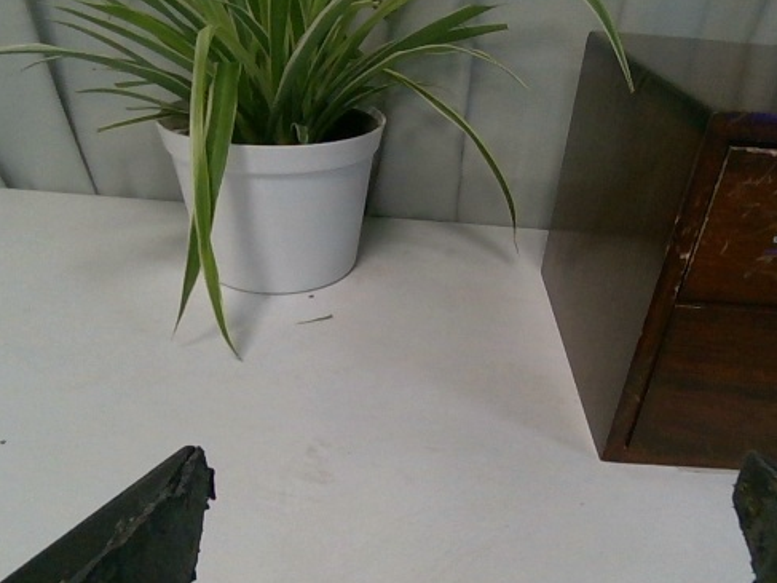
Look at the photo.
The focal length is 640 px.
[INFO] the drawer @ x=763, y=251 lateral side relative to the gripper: right
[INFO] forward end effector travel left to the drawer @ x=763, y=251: 8in
